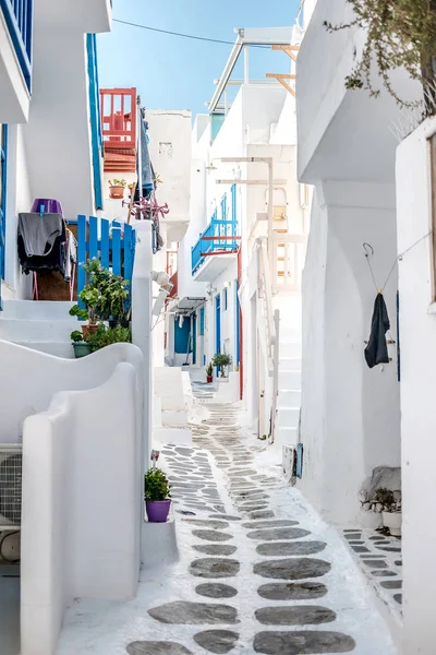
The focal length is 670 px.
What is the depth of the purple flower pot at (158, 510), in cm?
611.7
